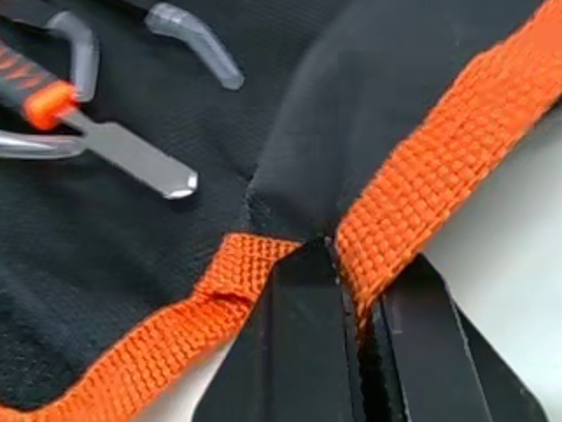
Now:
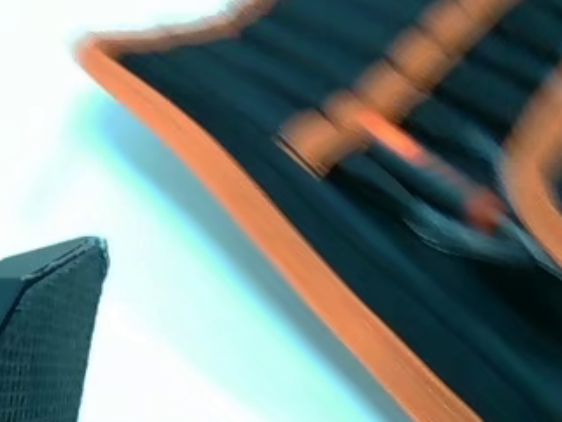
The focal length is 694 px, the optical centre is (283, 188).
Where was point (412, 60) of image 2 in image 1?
out of view
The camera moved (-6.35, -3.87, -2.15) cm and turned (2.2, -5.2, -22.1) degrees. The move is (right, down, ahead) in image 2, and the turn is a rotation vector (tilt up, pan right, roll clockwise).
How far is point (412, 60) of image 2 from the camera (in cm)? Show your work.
Match in image 1: out of view, so can't triangulate
Estimated depth ≈ 19.9 cm
